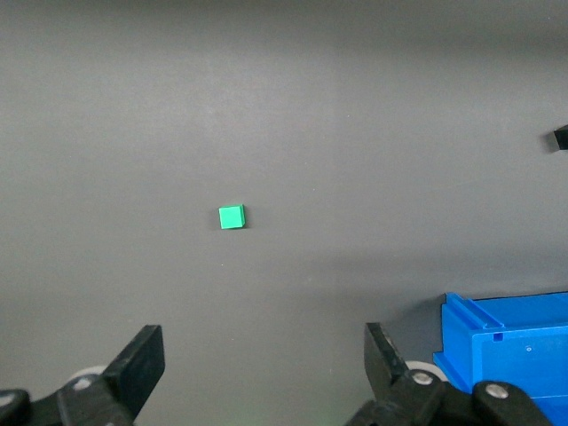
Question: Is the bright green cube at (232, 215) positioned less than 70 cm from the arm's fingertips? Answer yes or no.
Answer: Yes

